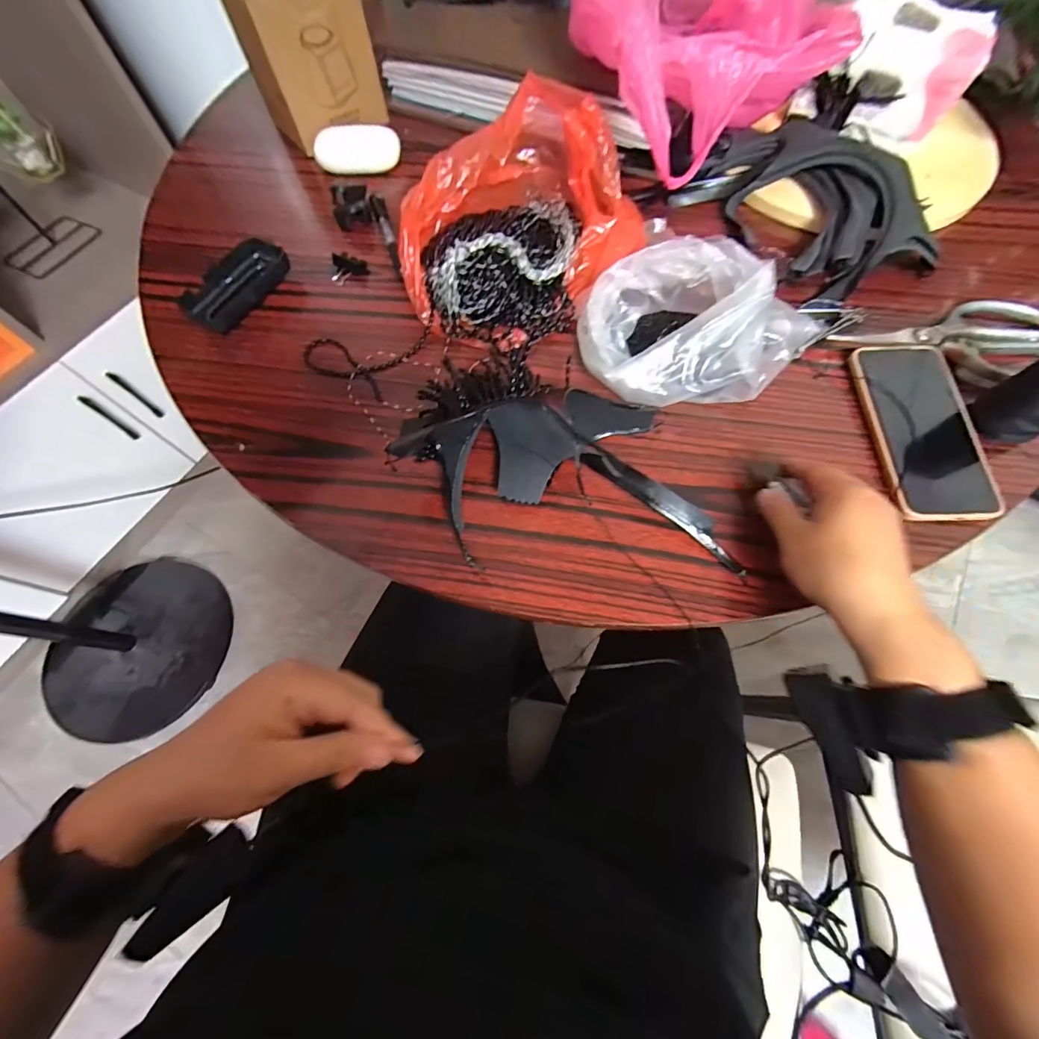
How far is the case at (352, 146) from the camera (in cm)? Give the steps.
Edges: (313, 149), (401, 149)
Actual size ≈ 10.2 cm
Size in pixels = 401 − 313 = 88 px
Focal length ≈ 440 px
Distance from the camera = focal length × actual size ÷ size in pixels = 440 × 10.2 ÷ 88 = 51.0 cm
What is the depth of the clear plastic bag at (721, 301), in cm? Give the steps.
Edges: (576, 328), (820, 328)
Actual size ≈ 20.8 cm
Size in pixels = 820 − 576 = 244 px
Distance from the camera = focal length × actual size ÷ size in pixels = 440 × 20.8 ÷ 244 = 37.5 cm
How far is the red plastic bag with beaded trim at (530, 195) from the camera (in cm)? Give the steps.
Edges: (415, 315), (614, 141)
Actual size ≈ 25.7 cm
Size in pixels = √((614 − 415)² + (315 − 141)²) = 264 px
Distance from the camera = focal length × actual size ÷ size in pixels = 440 × 25.7 ÷ 264 = 42.8 cm
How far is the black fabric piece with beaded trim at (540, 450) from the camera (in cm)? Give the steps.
Edges: (387, 448), (742, 574)
Actual size ≈ 29.3 cm
Size in pixels = √((742 − 387)² + (574 − 448)²) = 377 px
Distance from the camera = focal length × actual size ÷ size in pixels = 440 × 29.3 ÷ 377 = 34.2 cm
